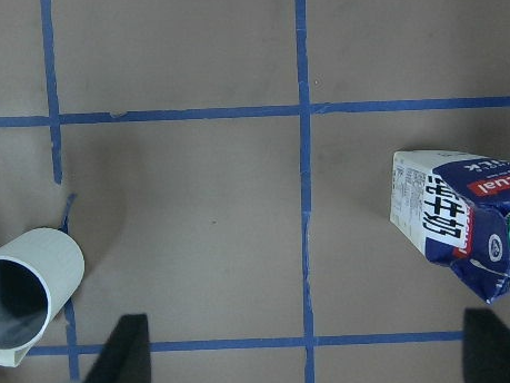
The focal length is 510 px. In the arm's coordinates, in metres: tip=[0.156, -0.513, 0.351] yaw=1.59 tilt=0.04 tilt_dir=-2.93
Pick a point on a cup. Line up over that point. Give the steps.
Cup: pixel (43, 275)
Spot straight below the gripper: (280, 175)
Offset right in the picture ≈ -0.202 m
Offset up in the picture ≈ -0.071 m
Picture right, in the arm's axes = (cos(yaw), sin(yaw)) = (cos(1.59), sin(1.59)) = (-0.019, 1.000)
Picture up, in the arm's axes = (-sin(yaw), cos(yaw)) = (-1.000, -0.019)
Move = offset right × picture right + offset up × picture up = -0.202 × (-0.019, 1.000) + (-0.071) × (-1.000, -0.019) = (0.075, -0.201) m
New position = tip + move = (0.156, -0.513) + (0.075, -0.201) = (0.231, -0.714) m
Distance to move = √(0.075² + (-0.201)²) = 0.215 m
Already lined up (within 0.02 m)? 0.215 ≥ 0.02, so no
